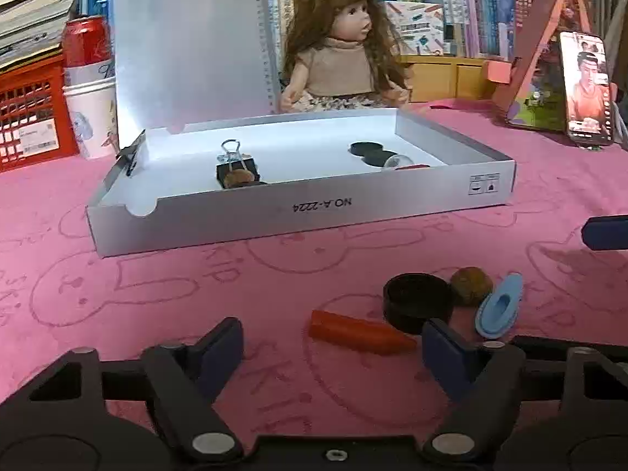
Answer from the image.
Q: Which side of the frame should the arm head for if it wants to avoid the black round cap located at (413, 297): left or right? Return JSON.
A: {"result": "left"}
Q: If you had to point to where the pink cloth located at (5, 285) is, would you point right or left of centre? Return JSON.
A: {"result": "left"}
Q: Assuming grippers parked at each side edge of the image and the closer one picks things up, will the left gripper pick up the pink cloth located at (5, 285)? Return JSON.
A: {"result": "yes"}
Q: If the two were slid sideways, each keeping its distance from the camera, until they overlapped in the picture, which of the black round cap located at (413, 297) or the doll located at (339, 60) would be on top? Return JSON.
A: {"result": "the black round cap"}
